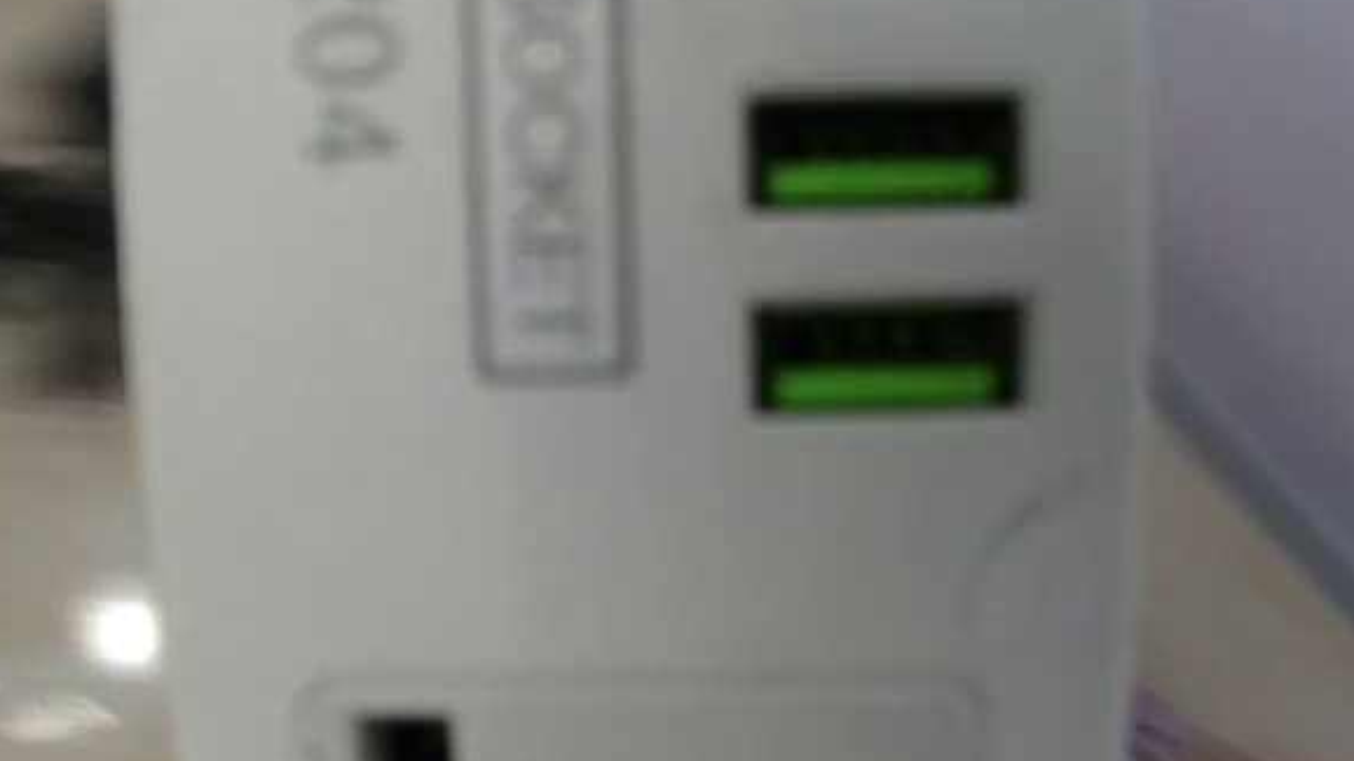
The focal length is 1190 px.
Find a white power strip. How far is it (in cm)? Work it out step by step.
Pixel: (636, 256)
Edge pixels: (144, 414), (1132, 414)
Size in the image = 1132 - 144 = 988 px
Real size ≈ 4.4 cm
Depth = focal length × real size / size in the image = 1190 × 4.4 / 988 = 5.3 cm
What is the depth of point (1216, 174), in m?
0.43
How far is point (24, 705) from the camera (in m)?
0.30
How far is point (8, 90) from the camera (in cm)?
36.0
